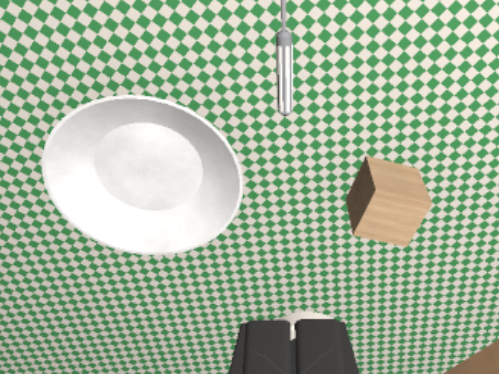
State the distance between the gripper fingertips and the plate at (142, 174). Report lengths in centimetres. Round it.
about 35 cm
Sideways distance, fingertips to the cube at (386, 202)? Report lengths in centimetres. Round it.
right by 8 cm
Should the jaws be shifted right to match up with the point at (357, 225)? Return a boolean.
true
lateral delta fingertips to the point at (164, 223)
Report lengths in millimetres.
left by 111 mm
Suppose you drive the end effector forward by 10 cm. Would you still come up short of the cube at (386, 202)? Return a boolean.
true
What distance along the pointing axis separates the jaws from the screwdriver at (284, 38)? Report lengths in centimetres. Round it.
about 29 cm
